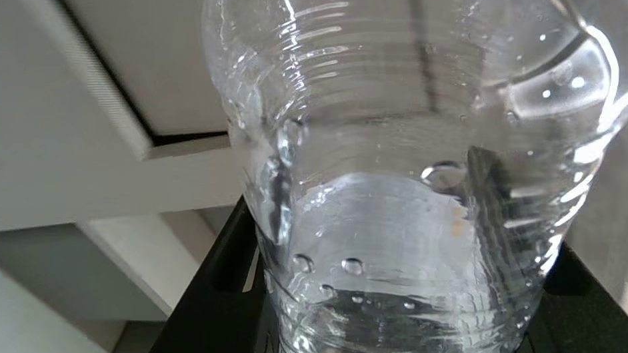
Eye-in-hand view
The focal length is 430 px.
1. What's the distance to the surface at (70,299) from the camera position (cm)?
70.2
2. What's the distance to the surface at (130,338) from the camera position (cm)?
94.3
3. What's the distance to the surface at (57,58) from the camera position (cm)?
27.0
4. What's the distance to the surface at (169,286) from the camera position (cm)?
52.7
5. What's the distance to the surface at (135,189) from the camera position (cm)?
33.0
